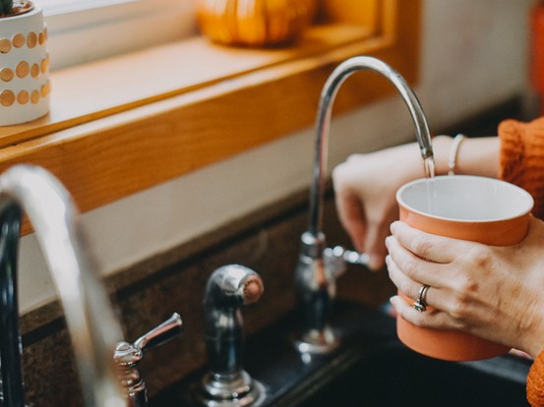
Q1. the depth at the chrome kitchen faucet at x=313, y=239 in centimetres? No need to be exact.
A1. 95

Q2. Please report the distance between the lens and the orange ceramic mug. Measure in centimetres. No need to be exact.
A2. 80

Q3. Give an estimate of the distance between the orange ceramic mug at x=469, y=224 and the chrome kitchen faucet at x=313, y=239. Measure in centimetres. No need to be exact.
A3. 19

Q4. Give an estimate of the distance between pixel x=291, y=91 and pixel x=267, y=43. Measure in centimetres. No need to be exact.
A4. 7

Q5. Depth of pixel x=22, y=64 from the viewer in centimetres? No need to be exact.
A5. 81

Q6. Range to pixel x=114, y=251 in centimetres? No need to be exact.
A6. 90

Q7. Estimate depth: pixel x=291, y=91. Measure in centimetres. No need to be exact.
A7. 99

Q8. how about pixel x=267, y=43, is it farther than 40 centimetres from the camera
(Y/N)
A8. Y

